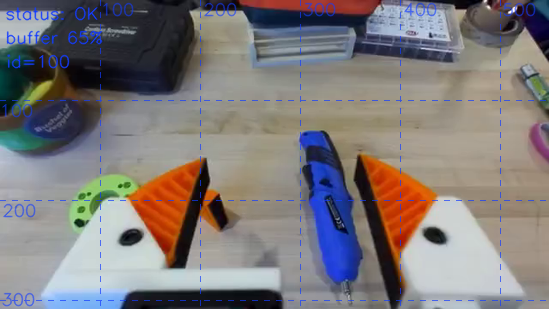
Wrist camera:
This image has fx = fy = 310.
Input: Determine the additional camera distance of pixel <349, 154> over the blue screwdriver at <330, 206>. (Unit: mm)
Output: Around 89 mm.
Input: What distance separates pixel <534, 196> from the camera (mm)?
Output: Around 436 mm.
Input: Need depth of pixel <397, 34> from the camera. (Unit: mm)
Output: Around 560 mm.
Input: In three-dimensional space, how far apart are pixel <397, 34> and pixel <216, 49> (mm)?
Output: Around 331 mm.
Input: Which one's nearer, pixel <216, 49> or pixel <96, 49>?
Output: Pixel <96, 49>.
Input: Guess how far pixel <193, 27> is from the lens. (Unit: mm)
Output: Around 588 mm.
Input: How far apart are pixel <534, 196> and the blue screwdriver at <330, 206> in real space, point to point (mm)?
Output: Around 300 mm.
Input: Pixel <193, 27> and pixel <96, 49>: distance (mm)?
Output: Around 172 mm.
